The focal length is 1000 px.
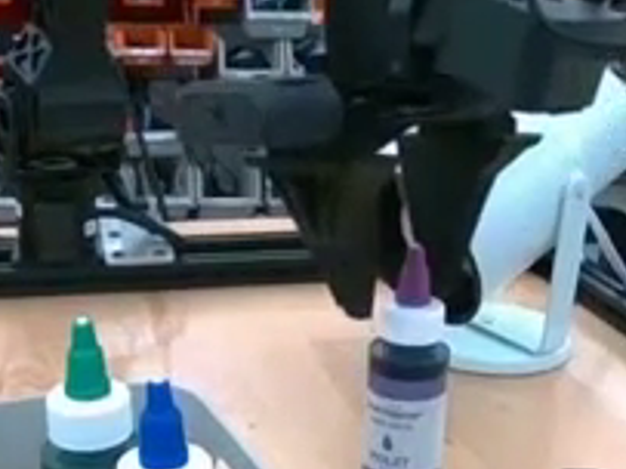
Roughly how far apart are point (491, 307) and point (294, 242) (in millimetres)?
189

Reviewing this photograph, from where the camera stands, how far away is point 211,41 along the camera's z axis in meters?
2.270

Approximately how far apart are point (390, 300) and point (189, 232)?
0.411m

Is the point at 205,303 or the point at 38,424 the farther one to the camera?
the point at 205,303

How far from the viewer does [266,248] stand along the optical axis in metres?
0.768

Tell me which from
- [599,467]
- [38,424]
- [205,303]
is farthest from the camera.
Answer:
[205,303]

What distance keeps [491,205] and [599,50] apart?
19.6cm

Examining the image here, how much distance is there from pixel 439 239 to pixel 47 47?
33.0 cm

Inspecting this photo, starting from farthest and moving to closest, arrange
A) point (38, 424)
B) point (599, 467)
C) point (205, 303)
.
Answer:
point (205, 303) > point (599, 467) > point (38, 424)

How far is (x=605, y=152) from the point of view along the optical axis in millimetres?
586

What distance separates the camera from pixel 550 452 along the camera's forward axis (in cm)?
50.3

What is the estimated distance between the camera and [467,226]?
0.431m

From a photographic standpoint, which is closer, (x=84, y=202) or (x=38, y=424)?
(x=38, y=424)

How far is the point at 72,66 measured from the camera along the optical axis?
0.651 m

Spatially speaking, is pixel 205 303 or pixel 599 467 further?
pixel 205 303

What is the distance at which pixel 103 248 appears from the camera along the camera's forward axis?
2.381 feet

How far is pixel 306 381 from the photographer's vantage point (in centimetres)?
57.6

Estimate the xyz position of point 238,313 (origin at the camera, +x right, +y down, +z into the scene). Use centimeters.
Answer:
(-5.1, 5.5, 67.5)

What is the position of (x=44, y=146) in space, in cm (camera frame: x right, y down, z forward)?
(-18.0, -5.7, 66.5)

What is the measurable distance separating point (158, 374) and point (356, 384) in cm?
11.6

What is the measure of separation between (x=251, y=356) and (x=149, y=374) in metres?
0.066

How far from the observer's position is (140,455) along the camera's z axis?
27.9cm

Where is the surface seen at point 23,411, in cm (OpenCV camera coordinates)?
(-10.7, 6.5, 35.5)
